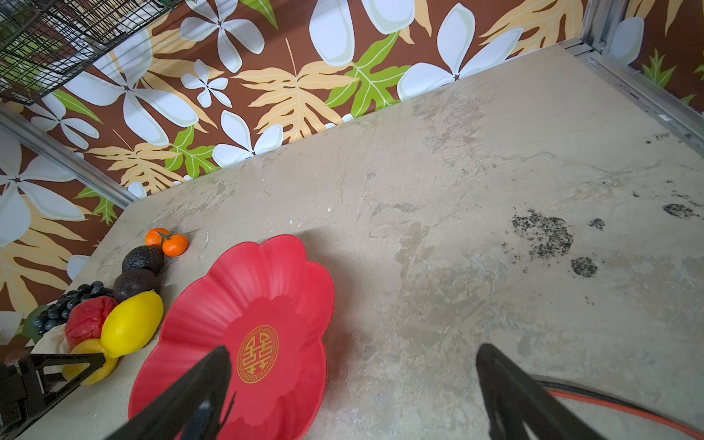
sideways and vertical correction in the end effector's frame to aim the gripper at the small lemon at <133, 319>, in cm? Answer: 31 left and 19 down
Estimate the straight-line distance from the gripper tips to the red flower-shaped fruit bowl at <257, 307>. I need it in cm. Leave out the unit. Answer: 28
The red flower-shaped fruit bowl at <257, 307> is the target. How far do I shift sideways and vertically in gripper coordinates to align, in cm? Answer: 13 left and 17 down
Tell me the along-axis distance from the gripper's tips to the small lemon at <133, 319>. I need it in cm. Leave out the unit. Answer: 20
